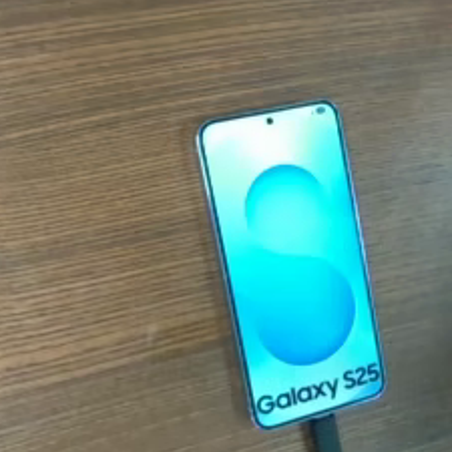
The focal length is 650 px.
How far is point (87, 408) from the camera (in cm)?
28.9
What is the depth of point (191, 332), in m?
0.301
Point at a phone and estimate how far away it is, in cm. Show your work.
Position in the image: (272, 151)
Endpoints: (265, 111), (323, 413)
Apparent span = √((323 - 265)² + (413 - 111)²) = 308 px
Actual span ≈ 14.5 cm
Depth = focal length × actual span / apparent span = 650 × 14.5 / 308 = 30.6 cm
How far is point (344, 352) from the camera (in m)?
0.312
